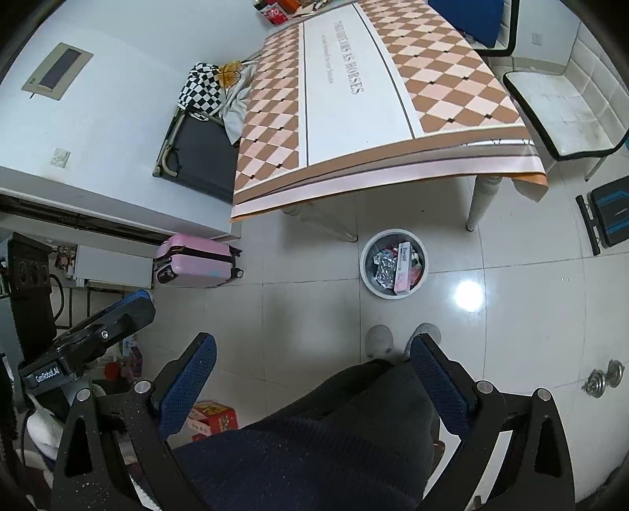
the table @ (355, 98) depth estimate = 46.1 cm
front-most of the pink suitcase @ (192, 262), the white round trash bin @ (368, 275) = the white round trash bin
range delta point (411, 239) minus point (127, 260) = -113.6 cm
